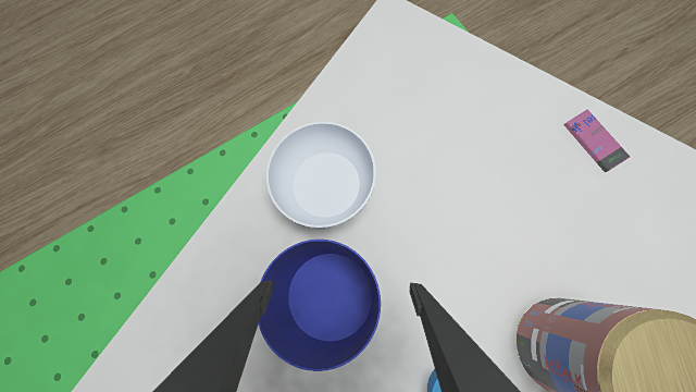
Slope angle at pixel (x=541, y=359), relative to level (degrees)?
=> 90
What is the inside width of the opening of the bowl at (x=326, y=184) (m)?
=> 0.089
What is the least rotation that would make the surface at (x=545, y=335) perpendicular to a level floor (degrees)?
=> 0
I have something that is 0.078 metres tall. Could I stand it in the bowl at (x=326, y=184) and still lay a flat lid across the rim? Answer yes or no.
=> no
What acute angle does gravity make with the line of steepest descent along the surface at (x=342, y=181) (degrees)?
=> 90
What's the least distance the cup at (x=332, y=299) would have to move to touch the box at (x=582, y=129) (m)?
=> 0.231
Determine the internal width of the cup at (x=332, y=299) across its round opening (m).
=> 0.081
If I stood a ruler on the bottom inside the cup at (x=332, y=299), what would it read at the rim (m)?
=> 0.070
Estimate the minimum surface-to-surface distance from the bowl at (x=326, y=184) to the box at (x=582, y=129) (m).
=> 0.188
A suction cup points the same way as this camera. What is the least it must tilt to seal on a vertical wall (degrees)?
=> 76
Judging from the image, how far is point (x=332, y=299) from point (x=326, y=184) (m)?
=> 0.104
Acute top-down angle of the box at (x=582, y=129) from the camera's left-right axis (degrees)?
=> 59
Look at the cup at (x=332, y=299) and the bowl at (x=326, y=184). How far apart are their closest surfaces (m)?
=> 0.014
